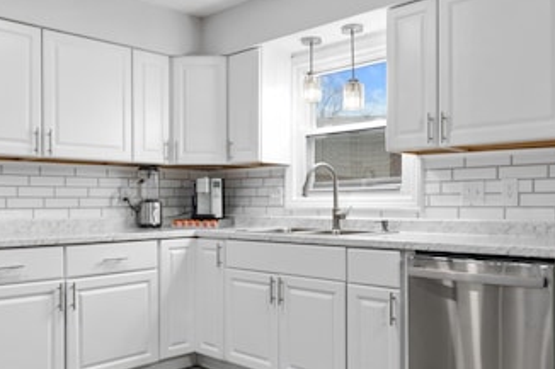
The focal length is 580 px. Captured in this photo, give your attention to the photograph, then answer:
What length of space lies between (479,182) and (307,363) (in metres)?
1.32

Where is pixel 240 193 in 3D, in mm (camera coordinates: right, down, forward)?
(-288, 69, 4495)

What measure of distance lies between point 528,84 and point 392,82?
27.6 inches

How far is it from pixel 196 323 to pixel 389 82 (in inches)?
74.6

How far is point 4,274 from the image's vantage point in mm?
2826

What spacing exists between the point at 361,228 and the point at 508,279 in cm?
137

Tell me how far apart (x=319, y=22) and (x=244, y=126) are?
0.88 metres

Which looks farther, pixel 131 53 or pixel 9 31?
pixel 131 53

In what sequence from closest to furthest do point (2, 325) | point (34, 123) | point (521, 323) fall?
1. point (521, 323)
2. point (2, 325)
3. point (34, 123)

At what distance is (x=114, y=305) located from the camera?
10.7ft

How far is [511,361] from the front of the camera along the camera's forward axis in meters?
2.29

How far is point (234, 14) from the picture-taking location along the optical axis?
13.6 ft

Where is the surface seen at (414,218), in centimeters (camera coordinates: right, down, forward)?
(79, 20, 338)

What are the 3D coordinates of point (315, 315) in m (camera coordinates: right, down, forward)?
(0.20, 0.68, 3.00)

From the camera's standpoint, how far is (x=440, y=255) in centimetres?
254

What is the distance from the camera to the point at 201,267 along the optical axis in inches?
144

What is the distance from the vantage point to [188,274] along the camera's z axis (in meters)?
3.69

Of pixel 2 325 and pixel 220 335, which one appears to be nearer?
pixel 2 325

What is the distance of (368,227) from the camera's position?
141 inches

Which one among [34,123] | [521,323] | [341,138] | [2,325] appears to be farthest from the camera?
[341,138]

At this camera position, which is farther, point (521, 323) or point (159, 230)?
point (159, 230)

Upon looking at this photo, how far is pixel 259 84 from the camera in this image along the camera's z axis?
3.95 metres

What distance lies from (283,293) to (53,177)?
68.5 inches
